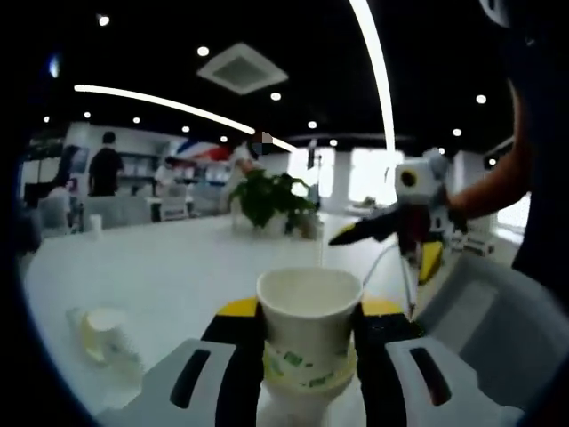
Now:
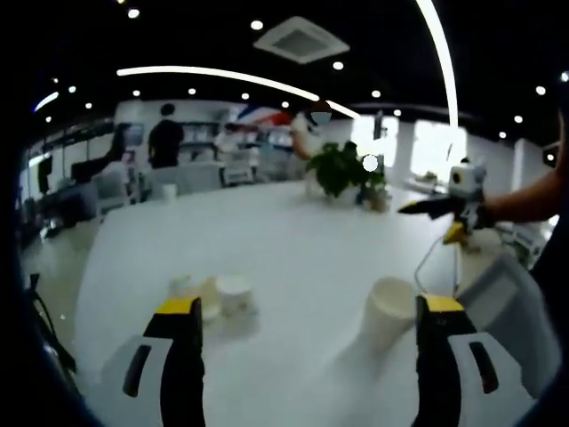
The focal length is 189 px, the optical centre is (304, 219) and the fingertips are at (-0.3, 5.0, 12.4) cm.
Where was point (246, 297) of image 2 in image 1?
[112, 337]
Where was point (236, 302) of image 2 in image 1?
[107, 344]
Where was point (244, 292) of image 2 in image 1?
[110, 330]
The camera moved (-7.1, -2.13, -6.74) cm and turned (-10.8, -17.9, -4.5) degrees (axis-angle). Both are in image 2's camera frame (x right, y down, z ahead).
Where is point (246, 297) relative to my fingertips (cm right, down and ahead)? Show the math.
Same point in image 1: (112, 337)
Lens distortion: too large to triangulate
Depth ≈ 21.3 cm
Right of the camera ≈ -7.2 cm
Down from the camera ≈ 9.7 cm
Offset = (right, down, depth) − fingertips = (-7.2, 9.7, 21.3) − (-0.3, 5.0, 12.4) = (-6.9, 4.7, 8.9) cm
Would closing now pinch that exact spot? no
